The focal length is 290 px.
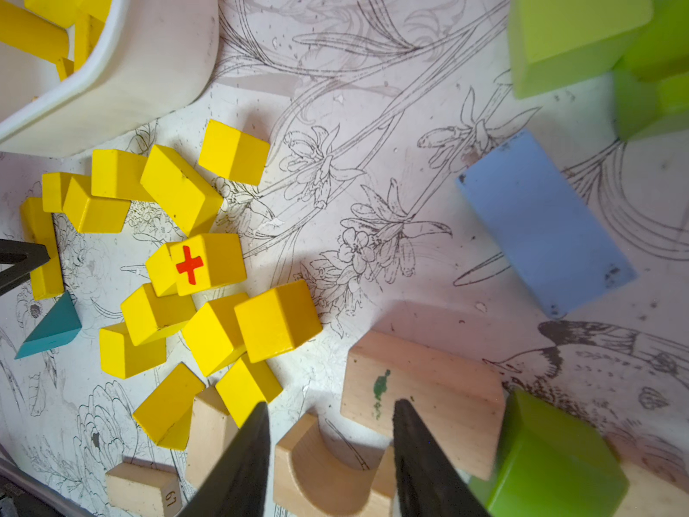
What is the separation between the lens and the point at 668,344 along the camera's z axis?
11.0 centimetres

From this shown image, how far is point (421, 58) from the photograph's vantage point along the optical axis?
135mm

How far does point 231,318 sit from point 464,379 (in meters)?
0.120

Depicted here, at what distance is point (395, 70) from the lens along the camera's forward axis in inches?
5.51

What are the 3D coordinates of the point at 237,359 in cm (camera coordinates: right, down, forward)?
(-6.5, 5.6, 17.3)

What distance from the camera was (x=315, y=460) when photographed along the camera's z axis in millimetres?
155

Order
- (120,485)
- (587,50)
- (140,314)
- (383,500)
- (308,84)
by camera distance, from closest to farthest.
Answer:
(587,50) → (383,500) → (308,84) → (140,314) → (120,485)

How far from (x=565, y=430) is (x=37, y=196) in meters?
0.456

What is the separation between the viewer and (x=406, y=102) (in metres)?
0.139

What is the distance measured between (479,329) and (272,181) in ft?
0.432

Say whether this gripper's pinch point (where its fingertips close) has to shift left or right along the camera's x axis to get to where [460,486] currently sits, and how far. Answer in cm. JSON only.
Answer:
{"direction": "right", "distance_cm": 2.9}

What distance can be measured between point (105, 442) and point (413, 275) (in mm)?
321

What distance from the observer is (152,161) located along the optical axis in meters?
0.190

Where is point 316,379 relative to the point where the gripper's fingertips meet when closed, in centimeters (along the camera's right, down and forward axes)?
(-1.3, 1.6, 7.2)

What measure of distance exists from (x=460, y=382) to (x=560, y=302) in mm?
45

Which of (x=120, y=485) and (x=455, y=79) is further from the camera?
(x=120, y=485)

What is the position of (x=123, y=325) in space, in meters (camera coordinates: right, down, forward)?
(-0.158, 0.045, 0.201)

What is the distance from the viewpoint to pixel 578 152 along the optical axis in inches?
4.56

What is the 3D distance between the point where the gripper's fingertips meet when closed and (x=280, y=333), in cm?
5.3

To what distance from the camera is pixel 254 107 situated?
0.173m

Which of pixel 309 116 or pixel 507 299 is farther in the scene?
pixel 309 116

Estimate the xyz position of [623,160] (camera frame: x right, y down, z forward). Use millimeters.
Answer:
(102, -34, 111)

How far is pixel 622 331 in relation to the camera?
114 mm

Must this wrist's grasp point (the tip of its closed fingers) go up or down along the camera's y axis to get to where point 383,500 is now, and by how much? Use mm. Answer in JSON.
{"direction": "down", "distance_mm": 45}

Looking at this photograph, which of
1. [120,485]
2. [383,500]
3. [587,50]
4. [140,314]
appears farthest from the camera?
[120,485]

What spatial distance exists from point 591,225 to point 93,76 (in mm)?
217

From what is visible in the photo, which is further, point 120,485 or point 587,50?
point 120,485
